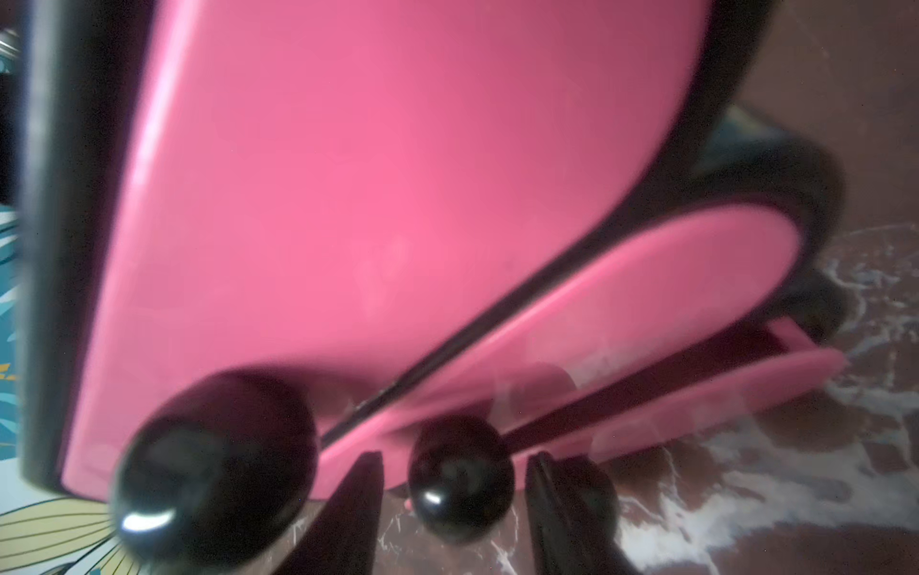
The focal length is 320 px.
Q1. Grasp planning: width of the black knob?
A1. 2.9 centimetres

